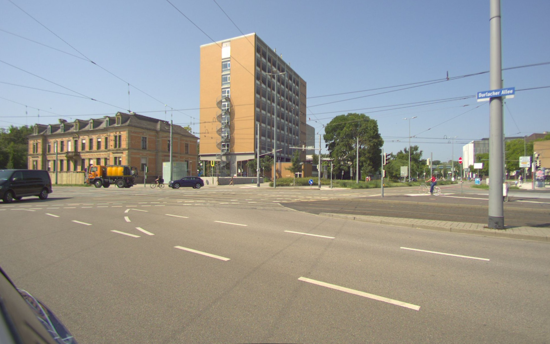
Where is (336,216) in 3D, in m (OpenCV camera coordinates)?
(2.48, 1.67, 10.81)

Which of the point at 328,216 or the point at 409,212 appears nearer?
the point at 328,216

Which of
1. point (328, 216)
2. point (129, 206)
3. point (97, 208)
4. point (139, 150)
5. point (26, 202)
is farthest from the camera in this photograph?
point (139, 150)

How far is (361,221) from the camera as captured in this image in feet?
32.2

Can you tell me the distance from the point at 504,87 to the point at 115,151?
60551 millimetres

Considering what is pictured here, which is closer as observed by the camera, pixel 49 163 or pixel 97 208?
pixel 97 208

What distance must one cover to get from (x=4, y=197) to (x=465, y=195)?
32.4 metres

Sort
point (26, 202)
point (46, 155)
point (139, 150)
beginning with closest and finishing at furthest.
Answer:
point (26, 202), point (139, 150), point (46, 155)

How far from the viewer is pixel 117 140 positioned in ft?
183

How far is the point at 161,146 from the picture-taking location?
200ft

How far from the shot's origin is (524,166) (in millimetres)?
64837

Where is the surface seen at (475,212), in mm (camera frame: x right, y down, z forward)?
(9441, 1850, 13139)

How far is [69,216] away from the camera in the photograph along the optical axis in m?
11.2

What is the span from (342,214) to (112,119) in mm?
60824

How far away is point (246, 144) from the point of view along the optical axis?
7550cm

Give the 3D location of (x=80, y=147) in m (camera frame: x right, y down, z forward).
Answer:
(-41.46, -4.91, 62.21)

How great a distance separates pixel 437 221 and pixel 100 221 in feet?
36.7

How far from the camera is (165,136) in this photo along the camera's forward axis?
6209 centimetres

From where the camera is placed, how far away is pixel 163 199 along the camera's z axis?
2060cm

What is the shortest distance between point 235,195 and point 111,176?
23.8 meters

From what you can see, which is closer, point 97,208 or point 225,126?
point 97,208

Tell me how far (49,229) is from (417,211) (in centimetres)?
1399

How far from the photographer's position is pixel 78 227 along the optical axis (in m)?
8.48
